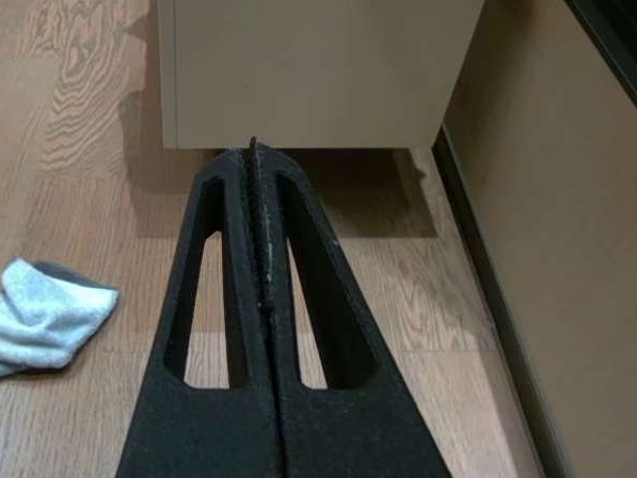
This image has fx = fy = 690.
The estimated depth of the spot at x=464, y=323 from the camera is 37.7 inches.
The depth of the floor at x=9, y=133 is 41.2 inches.
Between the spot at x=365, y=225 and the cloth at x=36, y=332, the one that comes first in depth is the cloth at x=36, y=332.
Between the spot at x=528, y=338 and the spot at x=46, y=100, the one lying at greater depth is the spot at x=46, y=100.
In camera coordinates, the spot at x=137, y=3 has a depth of 52.2 inches.
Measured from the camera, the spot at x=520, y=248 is 35.3 inches away.
